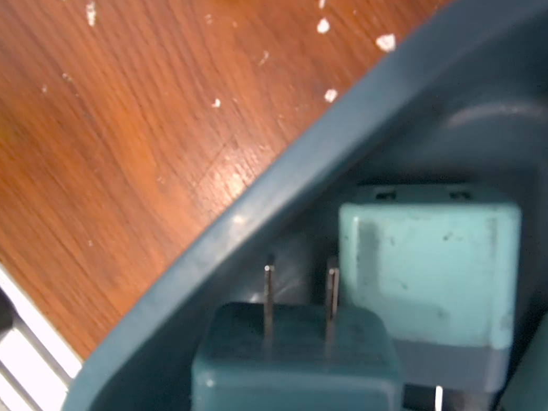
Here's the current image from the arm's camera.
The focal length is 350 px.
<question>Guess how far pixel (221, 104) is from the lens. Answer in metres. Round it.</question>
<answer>0.11 m</answer>
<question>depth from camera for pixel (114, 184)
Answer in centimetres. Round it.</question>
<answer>13 cm</answer>
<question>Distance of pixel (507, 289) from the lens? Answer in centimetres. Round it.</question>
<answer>8 cm</answer>
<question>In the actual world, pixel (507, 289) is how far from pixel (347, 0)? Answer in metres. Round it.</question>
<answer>0.08 m</answer>
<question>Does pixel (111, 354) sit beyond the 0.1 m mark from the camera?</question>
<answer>No</answer>
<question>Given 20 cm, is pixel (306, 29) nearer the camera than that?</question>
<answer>Yes</answer>
